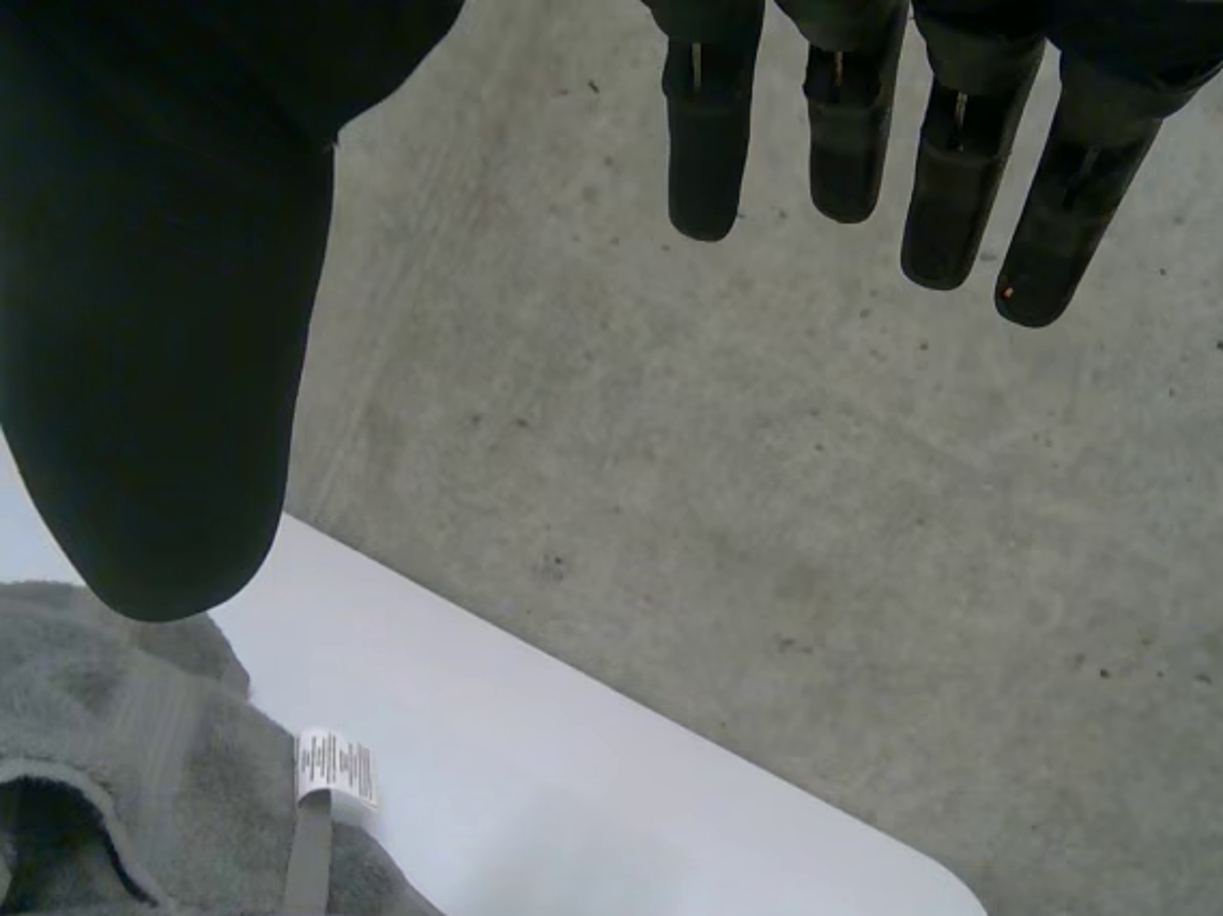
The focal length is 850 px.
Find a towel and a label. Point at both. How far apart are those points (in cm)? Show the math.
Towel: at (151, 742), depth ~ 37.8 cm
Label: at (336, 764), depth ~ 40.6 cm
Offset in the image plane ~ 7.4 cm
Depth offset = 40.6 - 37.8 = 2.8 cm
Straight-line distance = sqrt(offset in the image plane**2 + depth offset**2) = sqrt(7.4**2 + 2.8**2) = 7.9 cm
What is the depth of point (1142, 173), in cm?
60.2
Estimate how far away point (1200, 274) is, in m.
0.611
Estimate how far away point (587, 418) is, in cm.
69.0
